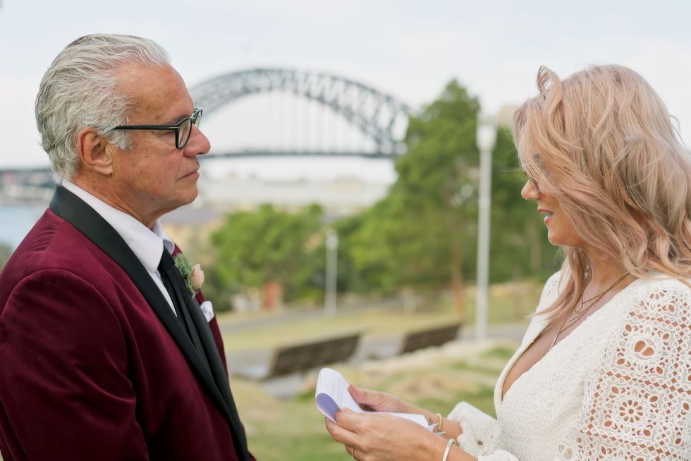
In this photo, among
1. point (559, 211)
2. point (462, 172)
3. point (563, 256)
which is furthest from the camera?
point (462, 172)

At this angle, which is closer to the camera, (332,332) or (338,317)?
(332,332)

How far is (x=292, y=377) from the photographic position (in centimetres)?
1384

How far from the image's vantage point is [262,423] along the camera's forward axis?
21.5 feet

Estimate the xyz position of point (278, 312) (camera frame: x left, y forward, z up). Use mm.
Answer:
(3414, 36750, -4147)

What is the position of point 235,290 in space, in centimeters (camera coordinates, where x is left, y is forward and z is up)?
(577, 3812, -315)

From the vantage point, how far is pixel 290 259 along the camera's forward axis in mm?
37062

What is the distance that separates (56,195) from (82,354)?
383 millimetres

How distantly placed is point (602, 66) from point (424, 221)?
22100mm

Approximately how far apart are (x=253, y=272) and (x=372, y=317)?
6904 millimetres

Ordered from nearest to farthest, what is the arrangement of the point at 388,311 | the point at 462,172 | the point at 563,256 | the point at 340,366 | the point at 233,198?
the point at 563,256, the point at 340,366, the point at 462,172, the point at 388,311, the point at 233,198

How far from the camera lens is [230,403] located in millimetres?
1705

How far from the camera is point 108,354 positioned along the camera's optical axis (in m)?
1.36

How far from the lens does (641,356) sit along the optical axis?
1405mm

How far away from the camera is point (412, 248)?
2402 cm

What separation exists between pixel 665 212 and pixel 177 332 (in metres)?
1.07

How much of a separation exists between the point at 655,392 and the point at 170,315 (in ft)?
3.28

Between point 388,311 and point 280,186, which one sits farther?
point 280,186

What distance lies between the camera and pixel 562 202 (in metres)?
1.58

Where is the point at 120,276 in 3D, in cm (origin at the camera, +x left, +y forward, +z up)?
(46, 149, -9)

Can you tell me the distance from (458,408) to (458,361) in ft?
25.6

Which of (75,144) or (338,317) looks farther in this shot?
(338,317)

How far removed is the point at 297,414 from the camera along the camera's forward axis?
7.07 meters
